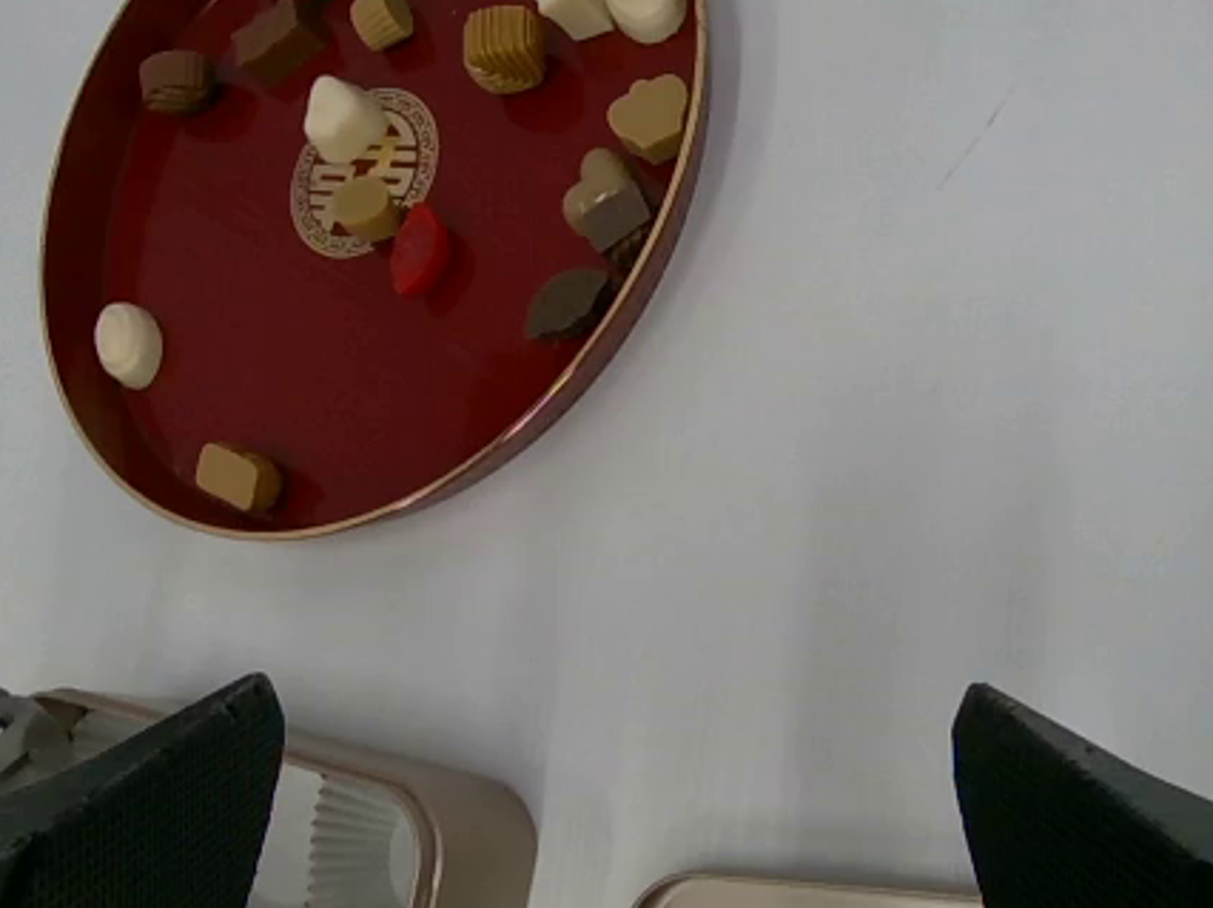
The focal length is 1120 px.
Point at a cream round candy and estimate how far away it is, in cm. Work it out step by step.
Pixel: (126, 328)
Opposite edges: (128, 305), (128, 385)
Apparent size = 385 − 305 = 80 px
Actual size ≈ 3.3 cm
Distance = focal length × actual size ÷ apparent size = 1120 × 3.3 ÷ 80 = 46.2 cm
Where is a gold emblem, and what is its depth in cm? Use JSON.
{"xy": [405, 157], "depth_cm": 42.4}
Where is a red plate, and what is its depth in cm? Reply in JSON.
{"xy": [385, 399], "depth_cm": 40.6}
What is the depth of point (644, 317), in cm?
37.2
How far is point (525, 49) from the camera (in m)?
0.38
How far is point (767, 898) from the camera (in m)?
0.32
